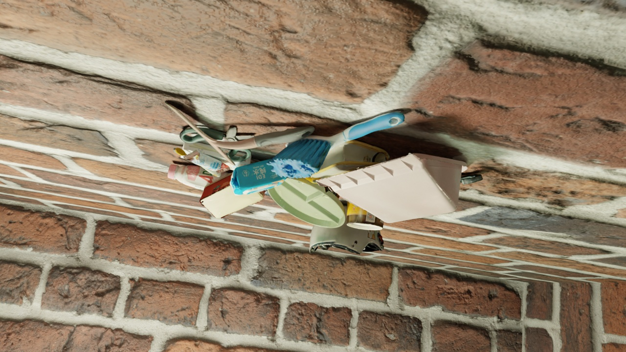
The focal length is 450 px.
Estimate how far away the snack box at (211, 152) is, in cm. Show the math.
Edge pixels: (181, 156), (251, 157)
Actual size ≈ 16.7 cm
Size in pixels = √((251 - 181)² + (157 - 156)²) = 70 px
Distance = focal length · actual size / size in pixels = 450 · 16.7 / 70 = 107.4 cm
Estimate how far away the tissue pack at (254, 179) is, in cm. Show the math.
Edge pixels: (233, 191), (285, 178)
Actual size ≈ 12.7 cm
Size in pixels = √((285 - 233)² + (191 - 178)²) = 54 px
Distance = focal length · actual size / size in pixels = 450 · 12.7 / 54 = 105.8 cm
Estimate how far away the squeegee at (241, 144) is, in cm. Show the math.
Edge pixels: (166, 106), (314, 130)
Actual size ≈ 28.7 cm
Size in pixels = √((314 - 166)² + (130 - 106)²) = 150 px
Distance = focal length · actual size / size in pixels = 450 · 28.7 / 150 = 86.1 cm
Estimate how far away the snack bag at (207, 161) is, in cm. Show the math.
Edge pixels: (179, 148), (225, 171)
Actual size ≈ 11.9 cm
Size in pixels = √((225 - 179)² + (171 - 148)²) = 51 px
Distance = focal length · actual size / size in pixels = 450 · 11.9 / 51 = 105.0 cm
